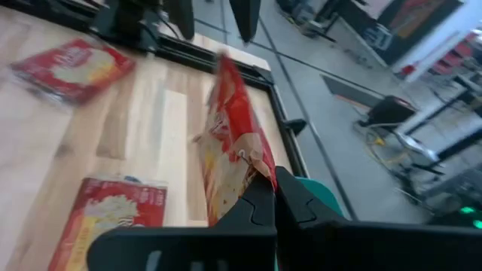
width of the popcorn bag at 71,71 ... 16.2 cm
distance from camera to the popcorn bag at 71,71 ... 38.7 cm
